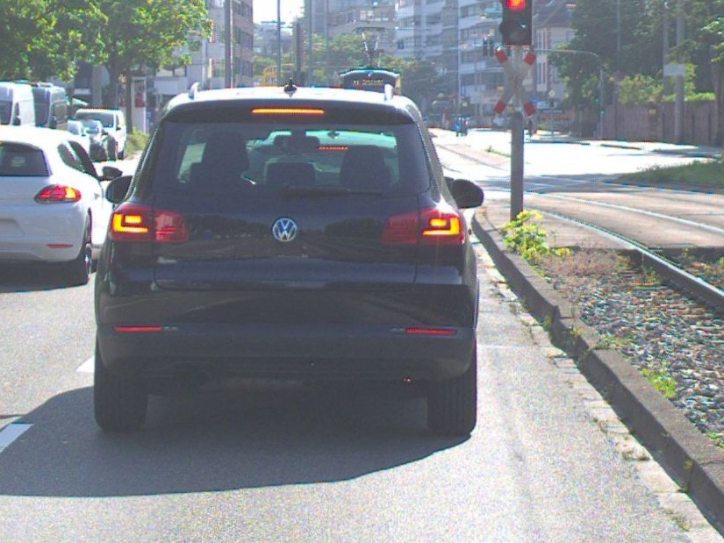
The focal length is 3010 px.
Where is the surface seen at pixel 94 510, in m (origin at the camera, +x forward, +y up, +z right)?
(11.48, -0.90, -1.01)

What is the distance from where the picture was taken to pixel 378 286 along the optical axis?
44.2 ft

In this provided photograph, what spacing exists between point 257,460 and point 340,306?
82cm

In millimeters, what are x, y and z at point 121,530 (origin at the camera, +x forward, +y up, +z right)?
(10908, -927, -866)

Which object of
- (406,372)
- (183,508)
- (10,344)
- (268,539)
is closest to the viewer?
(268,539)

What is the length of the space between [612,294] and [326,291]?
10780 millimetres

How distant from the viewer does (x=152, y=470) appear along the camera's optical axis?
41.9 ft

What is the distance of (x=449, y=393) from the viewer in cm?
1415

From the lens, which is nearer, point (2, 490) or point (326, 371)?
point (2, 490)

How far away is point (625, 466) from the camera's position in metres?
13.5

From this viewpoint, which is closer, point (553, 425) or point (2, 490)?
point (2, 490)

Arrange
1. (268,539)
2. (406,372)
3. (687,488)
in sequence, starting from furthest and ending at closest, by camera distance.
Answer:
(406,372) > (687,488) > (268,539)

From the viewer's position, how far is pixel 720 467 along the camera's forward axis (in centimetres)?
1242

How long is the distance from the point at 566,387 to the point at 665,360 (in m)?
1.16

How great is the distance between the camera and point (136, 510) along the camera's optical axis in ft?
37.7

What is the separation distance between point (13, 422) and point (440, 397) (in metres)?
2.09

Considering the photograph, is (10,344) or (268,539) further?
(10,344)

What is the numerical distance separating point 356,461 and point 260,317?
3.06 feet

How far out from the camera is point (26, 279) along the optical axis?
2603cm

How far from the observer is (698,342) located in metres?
20.1

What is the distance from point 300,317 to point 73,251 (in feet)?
41.1

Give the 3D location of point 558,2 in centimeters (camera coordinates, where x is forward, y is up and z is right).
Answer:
(3680, 329, 241)

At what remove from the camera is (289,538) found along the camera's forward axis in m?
10.8
